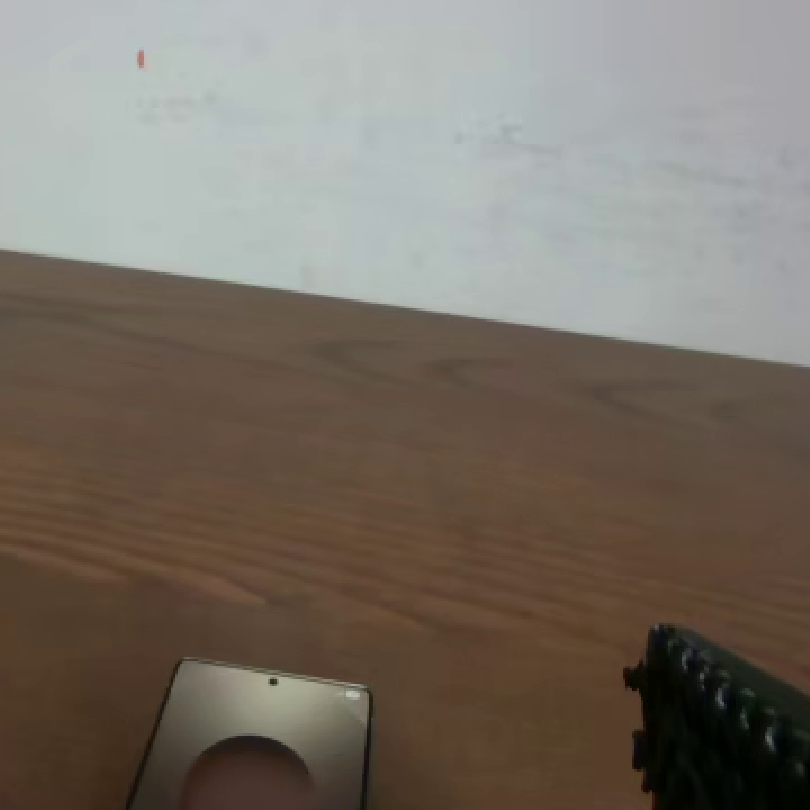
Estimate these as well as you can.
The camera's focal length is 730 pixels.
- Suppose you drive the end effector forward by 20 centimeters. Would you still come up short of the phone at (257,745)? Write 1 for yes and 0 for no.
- 0
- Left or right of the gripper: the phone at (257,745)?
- Left.
